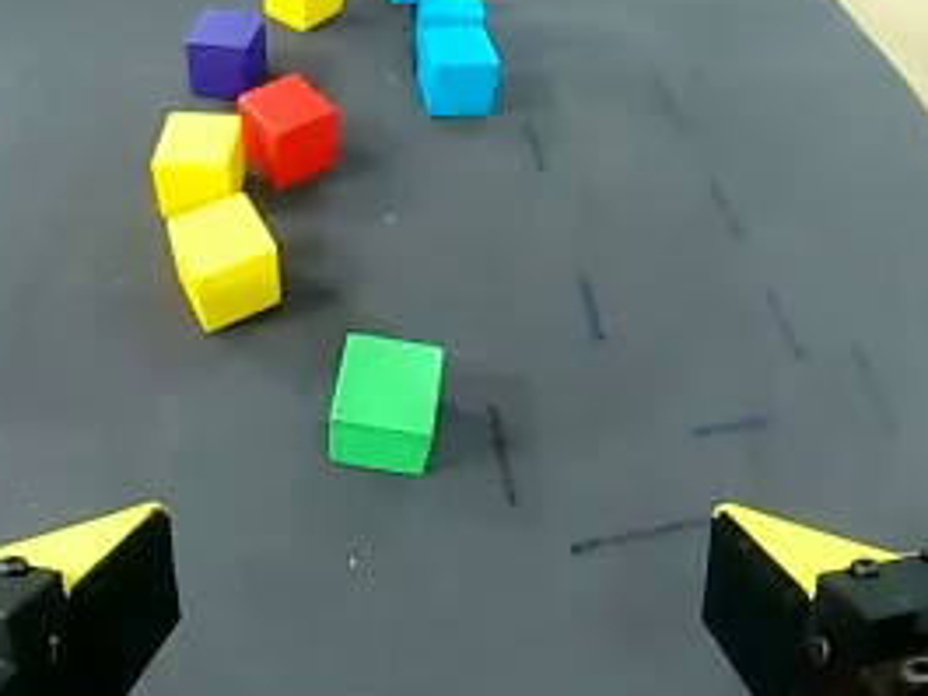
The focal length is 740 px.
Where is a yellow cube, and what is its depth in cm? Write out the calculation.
Position in the image: (222, 246)
Edge pixels: (205, 208), (248, 315)
Size in pixels = √((248 − 205)² + (315 − 208)²) = 115 px
Physical size ≈ 3.9 cm
Distance from the camera = focal length × physical size ÷ size in pixels = 740 × 3.9 ÷ 115 = 25.1 cm
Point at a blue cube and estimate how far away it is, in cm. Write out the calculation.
Position in the image: (456, 54)
Edge pixels: (458, 26), (458, 117)
Size in pixels = 117 − 26 = 91 px
Physical size ≈ 4.3 cm
Distance from the camera = focal length × physical size ÷ size in pixels = 740 × 4.3 ÷ 91 = 35.0 cm
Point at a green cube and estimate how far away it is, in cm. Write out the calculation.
Position in the image: (386, 379)
Edge pixels: (375, 467), (396, 339)
Size in pixels = √((396 − 375)² + (467 − 339)²) = 130 px
Physical size ≈ 3.9 cm
Distance from the camera = focal length × physical size ÷ size in pixels = 740 × 3.9 ÷ 130 = 22.2 cm
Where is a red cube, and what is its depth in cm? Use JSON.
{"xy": [292, 127], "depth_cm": 27.7}
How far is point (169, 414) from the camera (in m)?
0.226
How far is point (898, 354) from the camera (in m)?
0.283
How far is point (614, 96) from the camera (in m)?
0.369
